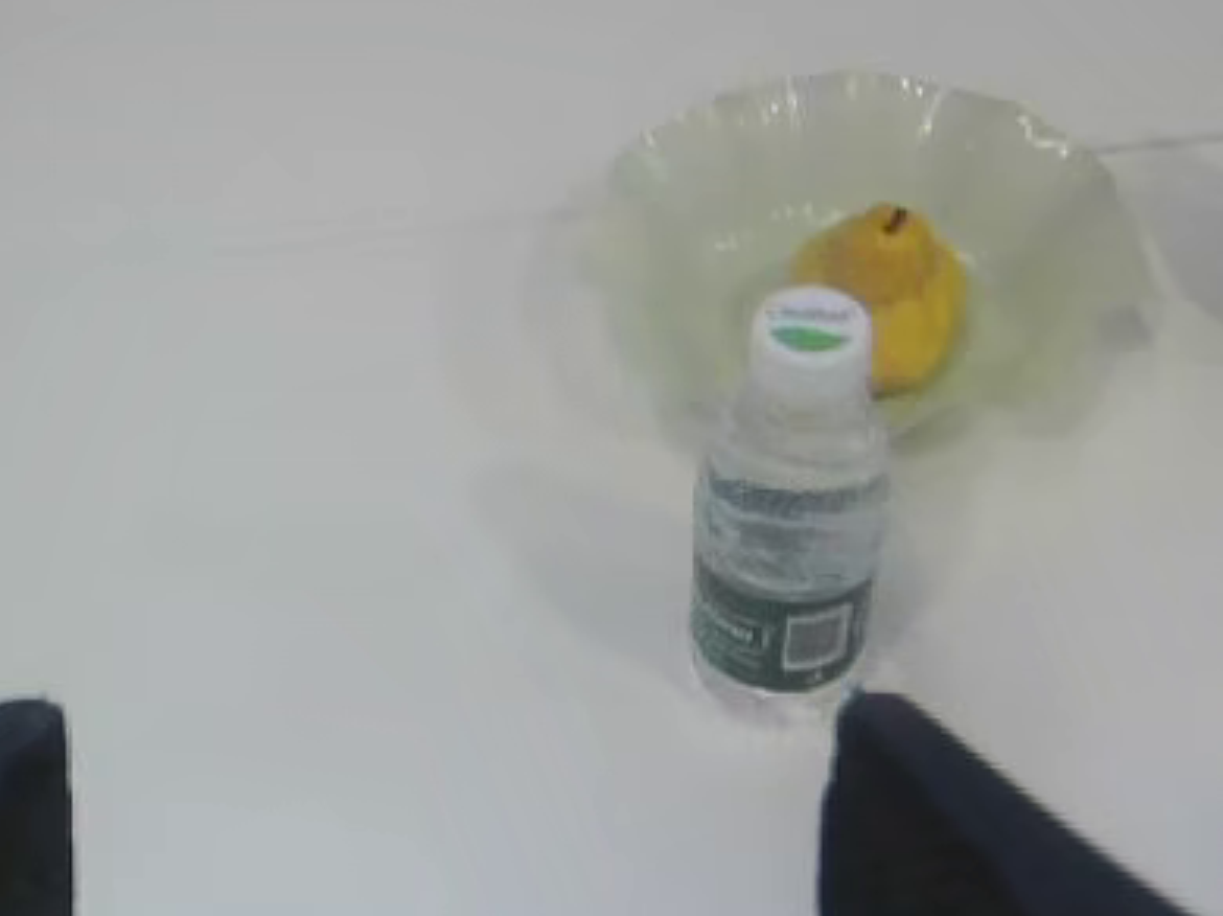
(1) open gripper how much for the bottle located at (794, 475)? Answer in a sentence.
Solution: It measures about 55 mm.
